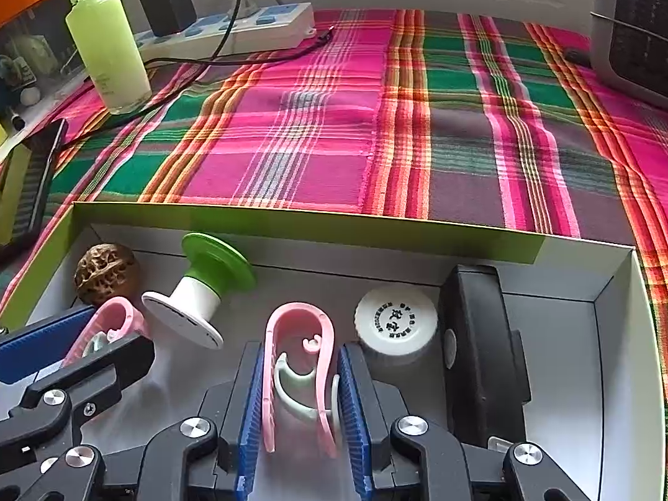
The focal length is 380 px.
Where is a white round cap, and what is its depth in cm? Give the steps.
Position in the image: (395, 319)
Edges: (355, 324), (437, 324)
Apparent size = 437 - 355 = 82 px
Physical size ≈ 2.6 cm
Depth = focal length · physical size / apparent size = 380 · 2.6 / 82 = 12.0 cm
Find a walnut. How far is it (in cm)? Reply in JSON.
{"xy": [106, 271], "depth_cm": 14.6}
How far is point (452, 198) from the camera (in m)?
0.169
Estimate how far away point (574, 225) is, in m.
0.145
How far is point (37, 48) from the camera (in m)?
0.375
